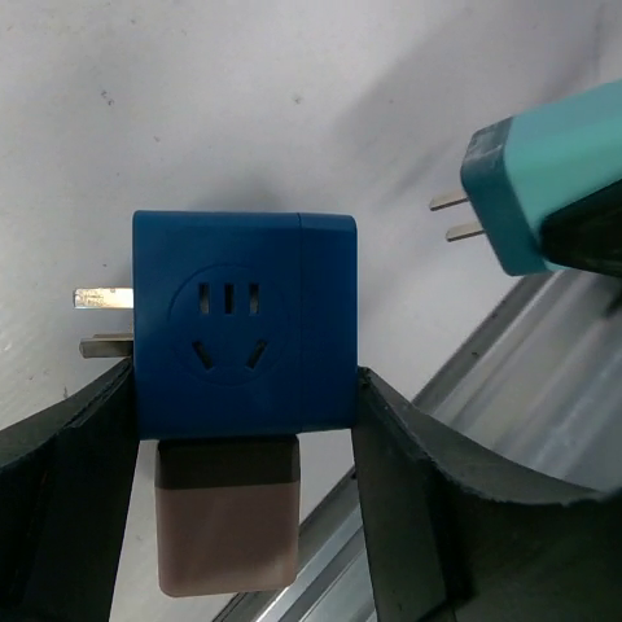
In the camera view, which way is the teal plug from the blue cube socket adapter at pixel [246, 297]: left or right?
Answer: Right.
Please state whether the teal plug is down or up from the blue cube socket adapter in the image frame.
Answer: Up.
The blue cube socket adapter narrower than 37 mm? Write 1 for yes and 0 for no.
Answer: 0
